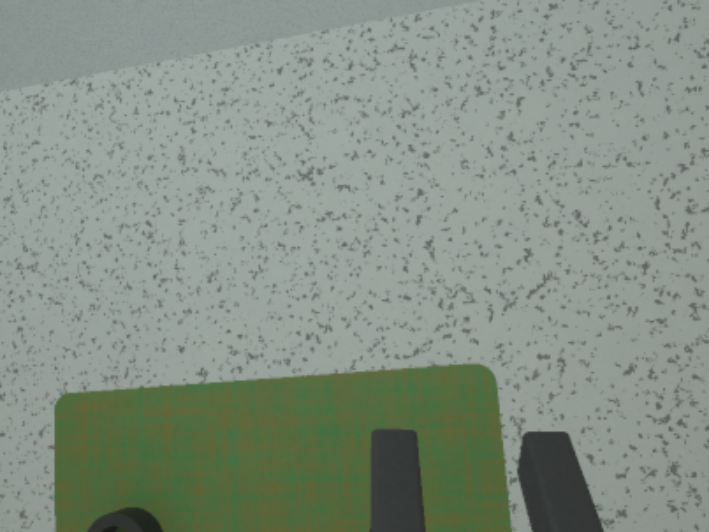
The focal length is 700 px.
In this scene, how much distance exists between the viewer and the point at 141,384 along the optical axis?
45.8 cm

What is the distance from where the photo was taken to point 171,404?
44.9 centimetres

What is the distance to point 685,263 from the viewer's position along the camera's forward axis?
14.46 inches

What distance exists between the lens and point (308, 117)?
0.445m

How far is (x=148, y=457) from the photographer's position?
0.449 m

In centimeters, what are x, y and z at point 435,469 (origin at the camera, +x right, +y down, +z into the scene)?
(4.6, 11.5, 39.3)

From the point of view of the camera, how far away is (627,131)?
15.15 inches

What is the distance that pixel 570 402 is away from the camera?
0.376m

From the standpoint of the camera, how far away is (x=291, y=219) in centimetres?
44.0

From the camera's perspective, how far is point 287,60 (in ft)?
1.493
